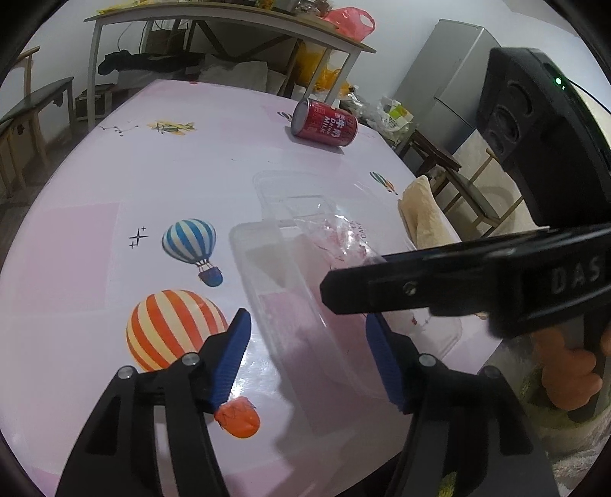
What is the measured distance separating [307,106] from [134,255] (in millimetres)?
299

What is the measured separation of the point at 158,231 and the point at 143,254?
0.023 metres

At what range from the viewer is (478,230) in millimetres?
1320

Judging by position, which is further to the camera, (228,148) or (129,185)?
(228,148)

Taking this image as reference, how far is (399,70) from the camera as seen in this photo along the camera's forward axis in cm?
156.7

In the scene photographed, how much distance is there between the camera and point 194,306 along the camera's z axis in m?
0.129

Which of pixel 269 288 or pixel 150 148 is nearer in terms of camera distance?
pixel 269 288

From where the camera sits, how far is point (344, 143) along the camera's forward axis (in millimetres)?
347

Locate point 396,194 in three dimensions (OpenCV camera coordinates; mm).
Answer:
(140, -97, 338)

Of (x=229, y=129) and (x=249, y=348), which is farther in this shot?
(x=229, y=129)

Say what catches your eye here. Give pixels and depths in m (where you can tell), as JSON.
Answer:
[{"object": "grey fridge", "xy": [447, 76]}, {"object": "pink balloon-print table", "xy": [153, 164], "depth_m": 0.187}, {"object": "tan cloth", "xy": [424, 217], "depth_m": 0.257}, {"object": "clear plastic clamshell container", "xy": [290, 267]}, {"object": "red milk can", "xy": [325, 122], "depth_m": 0.309}, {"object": "cluttered shelf table", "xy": [229, 15]}]

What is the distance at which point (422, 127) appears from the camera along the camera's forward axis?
1.510m

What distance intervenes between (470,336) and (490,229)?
1.384m

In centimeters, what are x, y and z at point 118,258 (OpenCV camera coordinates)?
(-12.8, 0.1, 12.2)

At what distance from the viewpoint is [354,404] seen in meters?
0.124

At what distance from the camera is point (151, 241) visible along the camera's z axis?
0.463 feet

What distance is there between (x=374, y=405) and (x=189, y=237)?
0.573ft

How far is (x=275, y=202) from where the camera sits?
21.5 centimetres
